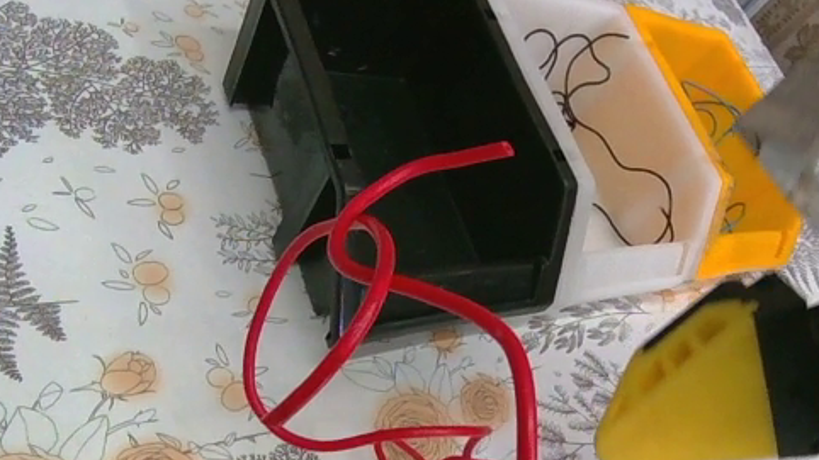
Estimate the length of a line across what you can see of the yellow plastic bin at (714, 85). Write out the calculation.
True size ≈ 18.4 cm
Edges: (689, 22), (755, 268)
Apparent size = √((755 - 689)² + (268 - 22)²) = 255 px
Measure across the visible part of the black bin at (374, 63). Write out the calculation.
True size ≈ 16.4 cm
Edges: (226, 77), (563, 158)
Apparent size = √((563 - 226)² + (158 - 77)²) = 347 px
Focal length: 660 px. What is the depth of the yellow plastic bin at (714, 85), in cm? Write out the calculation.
Distance from the camera = focal length · true size / apparent size = 660 · 18.4 / 255 = 47.6 cm
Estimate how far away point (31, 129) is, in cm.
26.5
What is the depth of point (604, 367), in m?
0.378
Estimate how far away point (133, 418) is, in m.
0.237
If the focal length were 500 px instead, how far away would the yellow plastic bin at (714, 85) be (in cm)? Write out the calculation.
Distance from the camera = focal length · true size / apparent size = 500 · 18.4 / 255 = 36.1 cm
